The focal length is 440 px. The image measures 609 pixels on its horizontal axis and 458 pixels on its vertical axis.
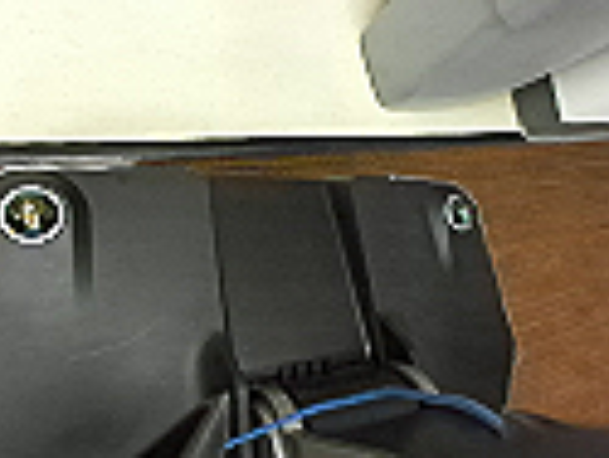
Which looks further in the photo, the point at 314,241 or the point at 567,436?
the point at 314,241

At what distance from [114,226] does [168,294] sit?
0.088 m

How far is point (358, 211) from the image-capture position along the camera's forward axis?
0.579m

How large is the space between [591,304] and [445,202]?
2.470ft

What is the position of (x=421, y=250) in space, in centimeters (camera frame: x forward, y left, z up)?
(60.7, -15.8, -3.0)

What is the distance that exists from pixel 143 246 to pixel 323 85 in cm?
61.0

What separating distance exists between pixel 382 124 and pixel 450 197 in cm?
37.3

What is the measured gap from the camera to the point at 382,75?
94.6cm

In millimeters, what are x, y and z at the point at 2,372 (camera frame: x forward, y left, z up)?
(377, 262, -125)

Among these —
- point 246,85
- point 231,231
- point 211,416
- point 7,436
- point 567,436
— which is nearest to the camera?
point 211,416

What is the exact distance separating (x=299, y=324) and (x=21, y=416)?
0.285 metres

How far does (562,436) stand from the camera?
0.240 meters

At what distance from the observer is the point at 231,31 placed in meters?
0.877

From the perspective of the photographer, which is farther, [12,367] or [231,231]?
[231,231]

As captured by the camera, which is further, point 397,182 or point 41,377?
point 397,182

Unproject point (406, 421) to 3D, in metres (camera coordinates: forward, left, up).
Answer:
(0.379, -0.087, -0.164)

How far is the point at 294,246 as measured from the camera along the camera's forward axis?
1.849 feet

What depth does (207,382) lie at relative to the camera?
1.417 feet

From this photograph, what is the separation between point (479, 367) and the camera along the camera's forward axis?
23.80 inches

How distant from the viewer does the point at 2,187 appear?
0.402 meters

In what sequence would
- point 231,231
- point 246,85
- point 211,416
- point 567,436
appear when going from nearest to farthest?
point 211,416 < point 567,436 < point 231,231 < point 246,85

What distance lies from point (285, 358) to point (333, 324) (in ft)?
0.255

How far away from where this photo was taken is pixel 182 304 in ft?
1.475
